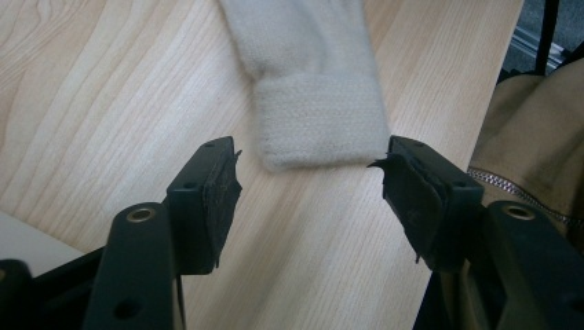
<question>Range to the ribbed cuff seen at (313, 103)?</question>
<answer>It's 16.8 centimeters away.</answer>
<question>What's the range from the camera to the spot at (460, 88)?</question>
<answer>Somewhere near 20.4 centimeters.</answer>
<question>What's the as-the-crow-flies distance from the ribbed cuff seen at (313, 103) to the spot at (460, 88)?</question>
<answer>11.1 centimeters</answer>
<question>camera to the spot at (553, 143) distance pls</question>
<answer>I'd estimate 21.2 centimeters.</answer>
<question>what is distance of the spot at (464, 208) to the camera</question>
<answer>It's about 7.4 centimeters away.</answer>
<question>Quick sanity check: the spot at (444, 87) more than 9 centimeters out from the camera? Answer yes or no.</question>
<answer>Yes.</answer>
